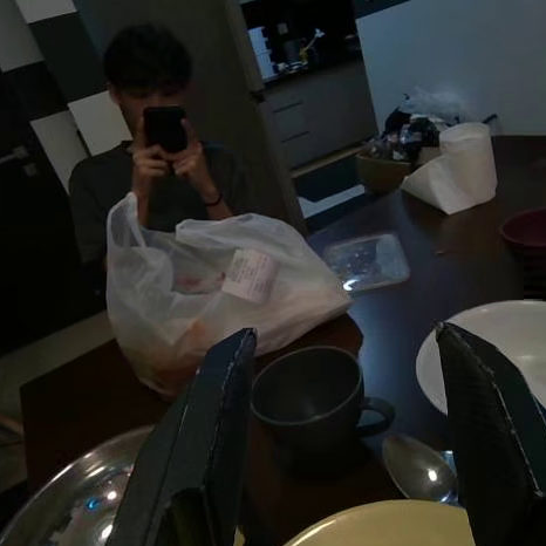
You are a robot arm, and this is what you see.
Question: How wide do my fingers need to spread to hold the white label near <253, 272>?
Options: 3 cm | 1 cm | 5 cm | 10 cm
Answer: 5 cm

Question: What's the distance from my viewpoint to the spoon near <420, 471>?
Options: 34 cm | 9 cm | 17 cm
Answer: 34 cm

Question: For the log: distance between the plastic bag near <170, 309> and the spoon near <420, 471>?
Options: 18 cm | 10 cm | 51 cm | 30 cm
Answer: 30 cm

